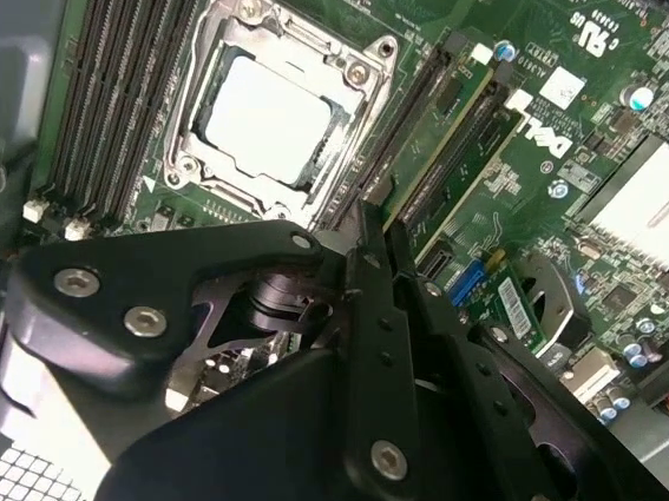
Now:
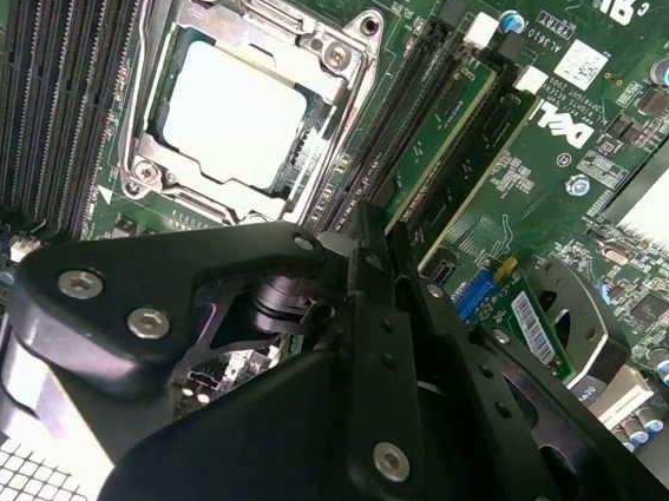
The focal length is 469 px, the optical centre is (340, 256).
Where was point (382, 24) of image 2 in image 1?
[397, 48]
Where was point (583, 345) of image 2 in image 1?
[553, 319]
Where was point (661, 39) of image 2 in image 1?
[628, 69]
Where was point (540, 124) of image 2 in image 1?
[527, 136]
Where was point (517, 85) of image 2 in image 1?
[507, 104]
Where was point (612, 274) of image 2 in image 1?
[587, 267]
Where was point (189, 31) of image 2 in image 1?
[233, 48]
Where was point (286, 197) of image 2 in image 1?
[307, 191]
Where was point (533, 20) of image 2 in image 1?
[523, 49]
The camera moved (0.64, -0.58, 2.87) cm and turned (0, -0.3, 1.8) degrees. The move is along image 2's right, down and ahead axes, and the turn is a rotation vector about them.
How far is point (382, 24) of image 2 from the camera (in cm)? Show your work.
Same point in image 1: (397, 48)
Lens distortion: small
Without the rotation = (397, 48) rotated by (0, 0.3, -1.8) degrees = (393, 46)
Parallax in y = 46 - 24 = 22 px
Pixels from centre = 46 - 256 = -210 px
Depth = (focal length * move down - pixels from centre * move ahead) / parallax = (469 * (-0.58) - (-210) * 2.87) / 22 = (-272.02 - (-602.7)) / 22 = 330.68 / 22 = 15.0 cm
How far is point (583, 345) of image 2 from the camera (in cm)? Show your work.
Same point in image 1: (553, 319)
Lens distortion: small
Without the rotation = (553, 319) rotated by (0, 0.3, -1.8) degrees = (558, 312)
Parallax in y = 312 - 345 = -33 px
Pixels from centre = 312 - 256 = 56 px
Depth = (focal length * move down - pixels from centre * move ahead) / parallax = (469 * (-0.58) - 56 * 2.87) / (-33) = (-272.02 - 160.72) / (-33) = -432.74 / (-33) = 13.1 cm
